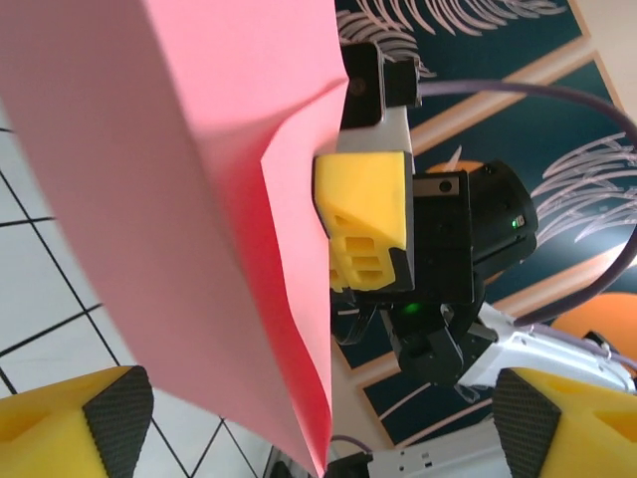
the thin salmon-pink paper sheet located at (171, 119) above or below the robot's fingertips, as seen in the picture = above
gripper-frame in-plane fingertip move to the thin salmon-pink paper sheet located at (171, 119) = left by 28 mm and up by 60 mm
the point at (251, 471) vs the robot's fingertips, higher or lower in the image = lower
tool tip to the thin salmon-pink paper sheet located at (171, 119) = 67 mm
